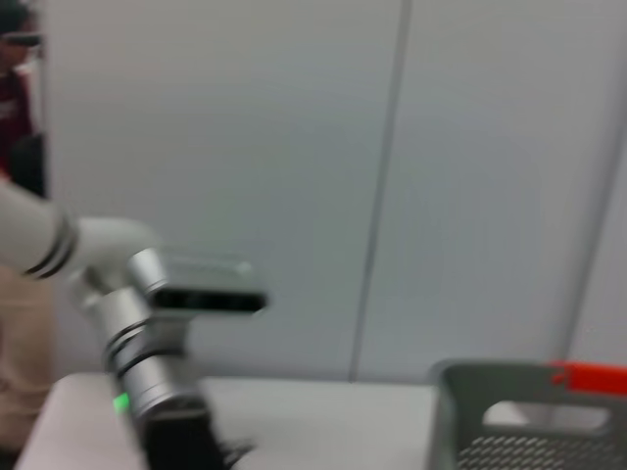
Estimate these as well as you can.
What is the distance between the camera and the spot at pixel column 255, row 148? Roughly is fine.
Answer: 68 centimeters.
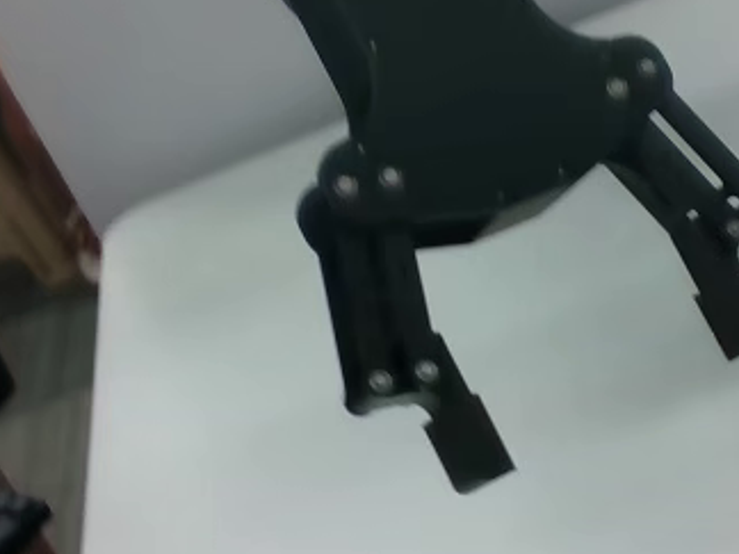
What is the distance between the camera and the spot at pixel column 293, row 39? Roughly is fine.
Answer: 76 centimeters.
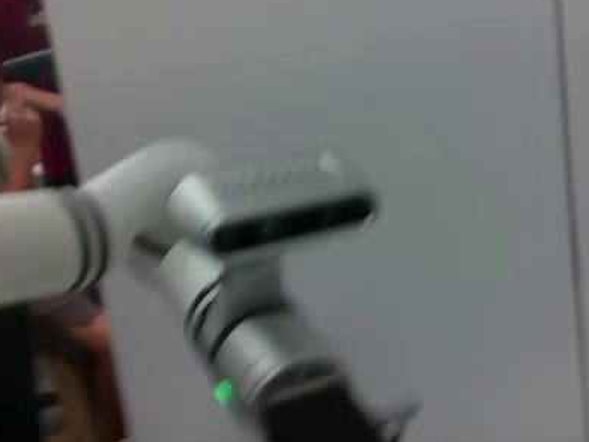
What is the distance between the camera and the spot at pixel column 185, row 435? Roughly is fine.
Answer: 79 centimeters.
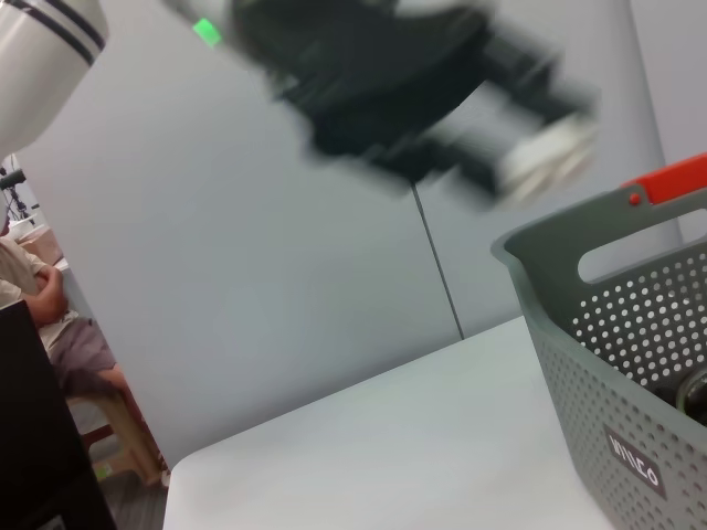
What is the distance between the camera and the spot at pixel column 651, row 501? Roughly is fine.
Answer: 36 centimeters.
